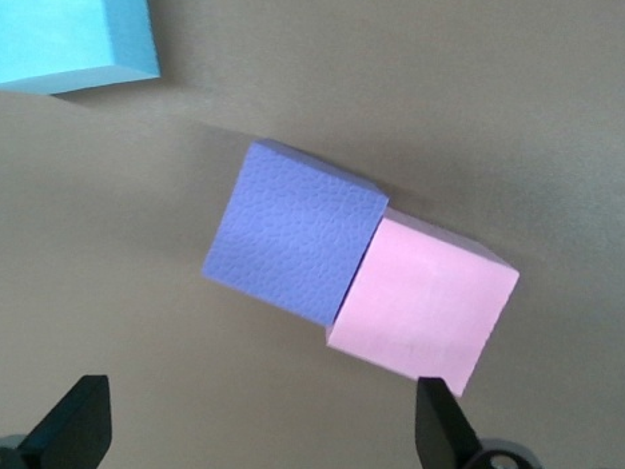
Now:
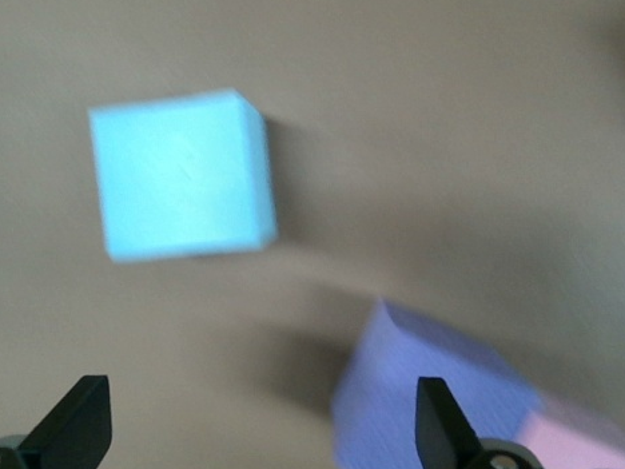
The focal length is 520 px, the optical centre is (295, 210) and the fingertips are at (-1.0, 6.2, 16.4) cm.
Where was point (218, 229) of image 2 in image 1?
[75, 50]
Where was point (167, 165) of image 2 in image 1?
out of view
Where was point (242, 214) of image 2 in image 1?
[99, 35]
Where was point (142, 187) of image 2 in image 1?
out of view
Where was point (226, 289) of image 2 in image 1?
[114, 133]
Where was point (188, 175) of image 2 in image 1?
out of view
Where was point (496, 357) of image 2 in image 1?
[366, 180]
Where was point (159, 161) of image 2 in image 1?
out of view
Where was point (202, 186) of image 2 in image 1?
[55, 7]
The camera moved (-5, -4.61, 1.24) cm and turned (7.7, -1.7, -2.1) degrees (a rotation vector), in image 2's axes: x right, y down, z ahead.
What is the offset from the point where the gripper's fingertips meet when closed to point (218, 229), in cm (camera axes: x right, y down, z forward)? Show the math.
Match in image 1: (75, 50)
Lens distortion: small
With the camera's turn undone = (75, 50) rotated by (-7.7, 1.7, 2.1) degrees = (104, 118)
Shift in x = 104 - 218 = -114 px
Pixels from centre = 104 - 295 = -191 px
Depth = (focal length · move right - pixels from centre · move ahead) / shift = (520 · (-5) - (-191) · 1.24) / (-114) = (-2600 - (-236.84)) / (-114) = -2363.16 / (-114) = 20.7 cm
Right of the camera = (x - centre x) · depth / focal length = (218 - 295) · 20.7 / 520 = -3.1 cm
Down from the camera = (y - centre y) · depth / focal length = (229 - 210) · 20.7 / 520 = 0.8 cm
From the fingertips = (right, down, depth) - fingertips = (-3.1, 0.8, 20.7) - (-1.0, 6.2, 16.4) = (-2.1, -5.4, 4.3) cm
Between the fingers? no
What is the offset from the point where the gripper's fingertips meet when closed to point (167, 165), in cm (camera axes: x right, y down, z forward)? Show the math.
Match in image 1: out of view, so can't triangulate
Estimated depth ≈ 20.5 cm
Right of the camera = (x - centre x) · depth / focal length = (167 - 295) · 20.5 / 520 = -5.0 cm
Down from the camera = (y - centre y) · depth / focal length = (165 - 210) · 20.5 / 520 = -1.8 cm
From the fingertips = (right, down, depth) - fingertips = (-5.0, -1.8, 20.5) - (-1.0, 6.2, 16.4) = (-4.0, -8.0, 4.1) cm
Between the fingers? no
